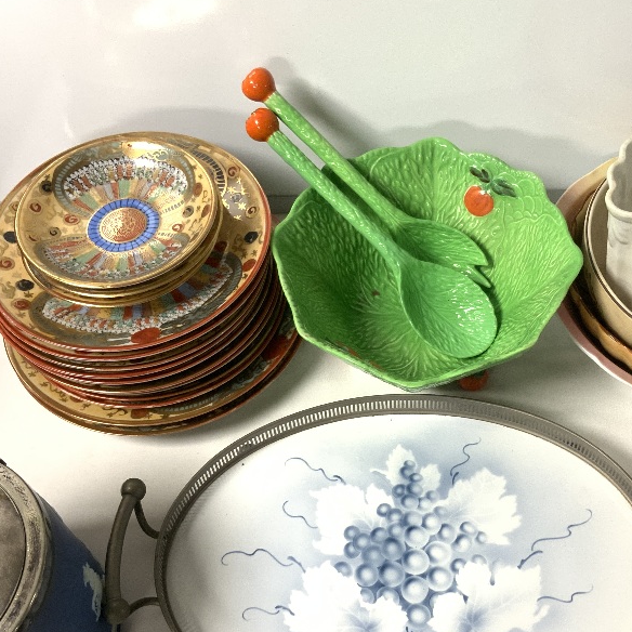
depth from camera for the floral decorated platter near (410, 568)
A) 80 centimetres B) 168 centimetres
A) 80 centimetres
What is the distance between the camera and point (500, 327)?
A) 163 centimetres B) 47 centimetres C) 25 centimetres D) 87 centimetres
D) 87 centimetres
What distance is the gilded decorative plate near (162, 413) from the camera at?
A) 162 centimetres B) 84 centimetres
B) 84 centimetres
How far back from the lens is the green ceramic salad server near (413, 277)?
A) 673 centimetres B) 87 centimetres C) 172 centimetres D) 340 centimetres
B) 87 centimetres
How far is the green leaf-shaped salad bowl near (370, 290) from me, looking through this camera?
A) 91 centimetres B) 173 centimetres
A) 91 centimetres
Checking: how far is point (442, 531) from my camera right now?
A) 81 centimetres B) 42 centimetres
A) 81 centimetres
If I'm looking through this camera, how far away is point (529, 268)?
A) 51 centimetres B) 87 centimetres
B) 87 centimetres
